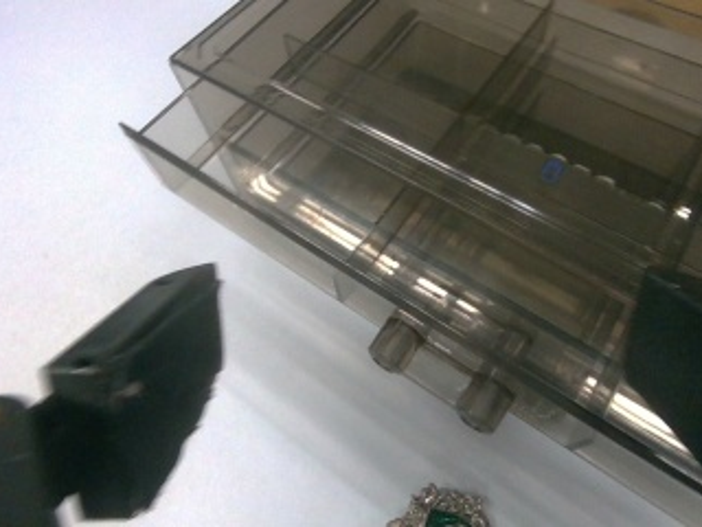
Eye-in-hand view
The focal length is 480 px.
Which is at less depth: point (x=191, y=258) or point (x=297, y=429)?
point (x=297, y=429)

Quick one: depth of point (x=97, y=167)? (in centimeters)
27.1 cm

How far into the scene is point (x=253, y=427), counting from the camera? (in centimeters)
19.9 cm

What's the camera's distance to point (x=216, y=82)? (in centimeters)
14.7 cm

